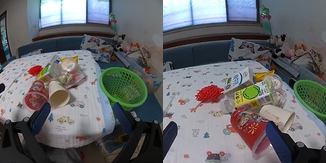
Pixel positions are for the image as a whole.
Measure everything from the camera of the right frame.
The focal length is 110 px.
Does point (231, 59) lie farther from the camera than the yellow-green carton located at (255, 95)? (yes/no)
Yes
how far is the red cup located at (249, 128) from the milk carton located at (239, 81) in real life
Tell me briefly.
It's about 17.2 cm.
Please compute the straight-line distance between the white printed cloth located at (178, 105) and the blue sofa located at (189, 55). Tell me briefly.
My estimate is 114.7 cm.
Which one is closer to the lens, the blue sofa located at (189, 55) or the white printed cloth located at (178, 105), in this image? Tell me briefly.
The white printed cloth.
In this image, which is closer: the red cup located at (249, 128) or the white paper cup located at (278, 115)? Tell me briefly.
The red cup is nearer.
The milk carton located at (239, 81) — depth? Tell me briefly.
Roughly 34.5 cm from the viewpoint.
